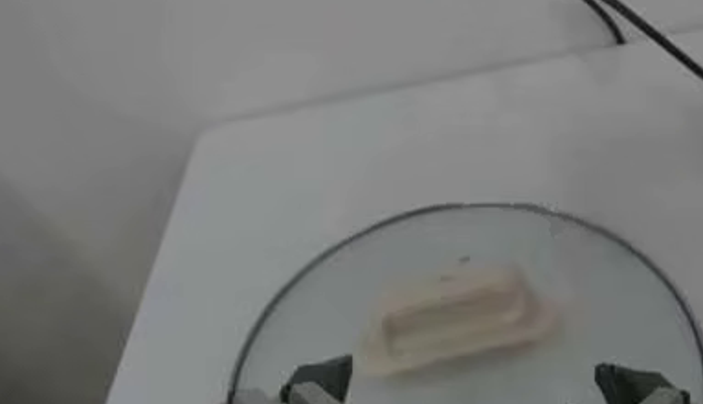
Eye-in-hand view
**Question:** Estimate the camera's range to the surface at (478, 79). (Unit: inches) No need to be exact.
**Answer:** 24 in

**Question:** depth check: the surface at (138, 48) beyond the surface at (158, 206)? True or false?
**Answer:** false

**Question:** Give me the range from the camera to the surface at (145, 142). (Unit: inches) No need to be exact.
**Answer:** 26 in

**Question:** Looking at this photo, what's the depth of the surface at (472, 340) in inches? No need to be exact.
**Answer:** 13 in

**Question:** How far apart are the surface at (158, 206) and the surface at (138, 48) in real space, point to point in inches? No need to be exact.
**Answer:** 7 in

